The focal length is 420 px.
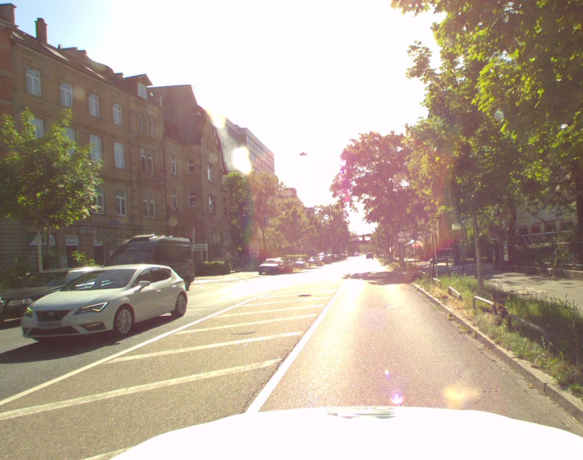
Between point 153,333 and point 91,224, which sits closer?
point 153,333

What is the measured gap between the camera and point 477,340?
6.35 m

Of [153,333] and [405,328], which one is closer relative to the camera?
[405,328]

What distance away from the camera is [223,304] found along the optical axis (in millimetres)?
13044

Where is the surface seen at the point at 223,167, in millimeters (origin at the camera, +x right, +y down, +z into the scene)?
(-8527, -8116, 58347)

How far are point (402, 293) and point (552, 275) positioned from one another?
19.5 ft

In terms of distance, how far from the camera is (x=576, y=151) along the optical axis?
4.58 meters

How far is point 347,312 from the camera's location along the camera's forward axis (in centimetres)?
999

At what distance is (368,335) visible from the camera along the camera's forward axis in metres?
7.17

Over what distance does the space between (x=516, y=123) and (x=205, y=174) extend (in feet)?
146

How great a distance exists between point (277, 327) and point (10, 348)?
464 cm

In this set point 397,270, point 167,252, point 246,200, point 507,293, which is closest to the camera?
point 507,293

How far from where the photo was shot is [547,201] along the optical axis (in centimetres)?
1967

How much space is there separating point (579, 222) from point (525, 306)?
13.8 meters

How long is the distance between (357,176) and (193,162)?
19.3m

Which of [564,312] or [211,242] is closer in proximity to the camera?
[564,312]

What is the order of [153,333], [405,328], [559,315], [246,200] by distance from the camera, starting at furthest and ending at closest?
[246,200] > [153,333] > [405,328] > [559,315]

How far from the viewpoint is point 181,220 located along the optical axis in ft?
147

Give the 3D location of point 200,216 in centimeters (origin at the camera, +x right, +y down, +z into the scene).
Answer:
(-907, -130, 4583)

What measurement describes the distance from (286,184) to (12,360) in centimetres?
6127

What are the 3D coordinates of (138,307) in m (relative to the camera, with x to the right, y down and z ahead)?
(-3.20, 1.68, 9.57)

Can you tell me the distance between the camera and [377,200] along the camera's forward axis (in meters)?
33.0

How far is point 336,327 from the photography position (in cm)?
804
